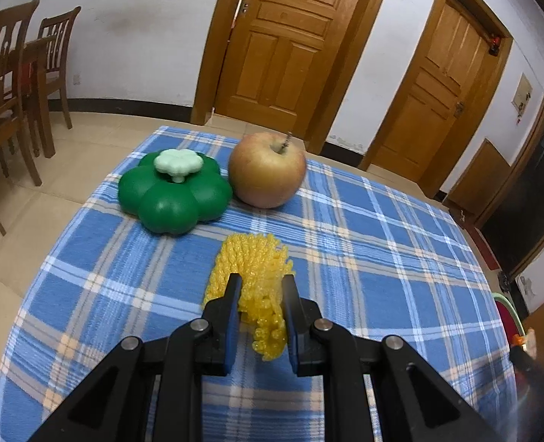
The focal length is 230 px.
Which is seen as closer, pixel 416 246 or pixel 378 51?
pixel 416 246

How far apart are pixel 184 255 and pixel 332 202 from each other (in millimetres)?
172

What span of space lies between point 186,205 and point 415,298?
0.222 m

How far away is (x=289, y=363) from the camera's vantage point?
0.395 ft

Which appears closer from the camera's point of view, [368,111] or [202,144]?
[202,144]

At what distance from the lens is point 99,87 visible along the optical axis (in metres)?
1.210

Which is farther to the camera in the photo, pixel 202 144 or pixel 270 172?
pixel 202 144

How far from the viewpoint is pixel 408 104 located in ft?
5.067

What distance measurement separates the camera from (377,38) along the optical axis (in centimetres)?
105.2

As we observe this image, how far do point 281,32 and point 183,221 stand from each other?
1759 mm

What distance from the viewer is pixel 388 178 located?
1.874 metres

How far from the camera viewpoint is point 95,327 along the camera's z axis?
0.095 meters

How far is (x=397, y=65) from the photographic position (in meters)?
1.167

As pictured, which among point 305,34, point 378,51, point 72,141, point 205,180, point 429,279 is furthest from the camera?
point 305,34

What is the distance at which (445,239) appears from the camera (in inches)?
11.64

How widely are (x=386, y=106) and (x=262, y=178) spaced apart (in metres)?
1.690

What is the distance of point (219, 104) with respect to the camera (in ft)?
5.542

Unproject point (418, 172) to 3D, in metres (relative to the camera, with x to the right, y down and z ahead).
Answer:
(1.513, -0.493, 2.022)

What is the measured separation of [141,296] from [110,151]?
1.350 m

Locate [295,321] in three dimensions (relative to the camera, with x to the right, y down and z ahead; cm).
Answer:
(0.8, 3.5, 7.6)

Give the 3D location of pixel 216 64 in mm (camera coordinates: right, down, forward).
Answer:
(-381, -1106, 1342)

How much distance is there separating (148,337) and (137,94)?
5.966 feet

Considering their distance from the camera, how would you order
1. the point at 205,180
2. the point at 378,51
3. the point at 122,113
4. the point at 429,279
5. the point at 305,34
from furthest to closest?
the point at 122,113 → the point at 305,34 → the point at 378,51 → the point at 429,279 → the point at 205,180
